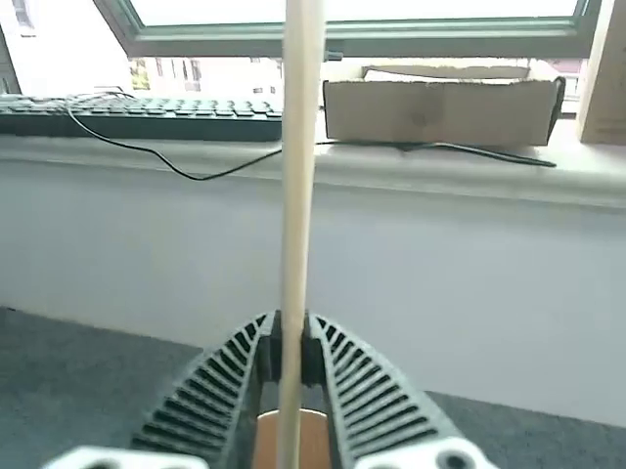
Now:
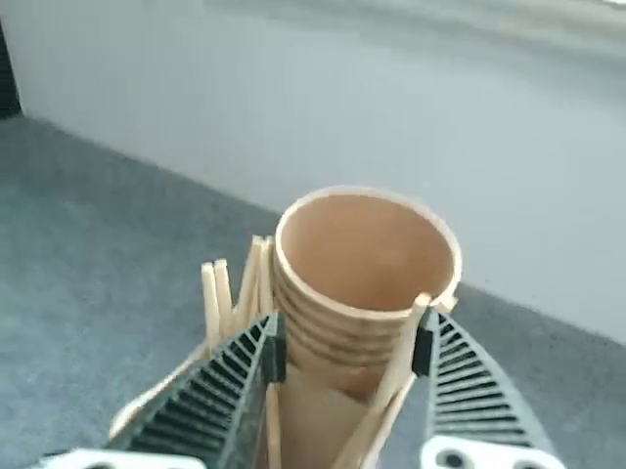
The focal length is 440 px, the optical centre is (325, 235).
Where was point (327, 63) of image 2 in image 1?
[248, 223]
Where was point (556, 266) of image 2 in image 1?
[495, 360]
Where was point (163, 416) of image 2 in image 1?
on the gripper
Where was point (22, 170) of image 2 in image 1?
out of view
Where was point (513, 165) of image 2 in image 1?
[429, 282]
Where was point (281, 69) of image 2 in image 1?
[209, 232]
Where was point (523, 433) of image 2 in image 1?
on the gripper
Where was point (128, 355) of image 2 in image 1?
out of view
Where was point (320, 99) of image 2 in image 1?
[249, 251]
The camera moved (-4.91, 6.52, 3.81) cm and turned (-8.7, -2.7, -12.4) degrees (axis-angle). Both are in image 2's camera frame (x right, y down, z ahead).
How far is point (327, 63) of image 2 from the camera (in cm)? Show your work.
In image 1: (248, 223)
Lens distortion: small
With the camera's turn undone = (248, 223) rotated by (8.7, 2.7, 12.4) degrees = (280, 142)
Parallax in y = 142 - 63 = 79 px
Pixels from centre = 142 - 235 = -93 px
Depth = (focal length * move down - pixels from centre * move ahead) / parallax = (440 * 6.52 - (-93) * 3.81) / 79 = (2868.8 - (-354.33)) / 79 = 3223.13 / 79 = 40.8 cm
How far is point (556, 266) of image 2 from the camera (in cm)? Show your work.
In image 1: (495, 360)
Lens distortion: small
With the camera's turn undone = (495, 360) rotated by (8.7, 2.7, 12.4) degrees = (489, 327)
Parallax in x = 489 - 556 = -67 px
Pixels from centre = 489 - 325 = 164 px
Depth = (focal length * move right - pixels from centre * move ahead) / parallax = (440 * (-4.91) - 164 * 3.81) / (-67) = (-2160.4 - 624.84) / (-67) = -2785.24 / (-67) = 41.6 cm
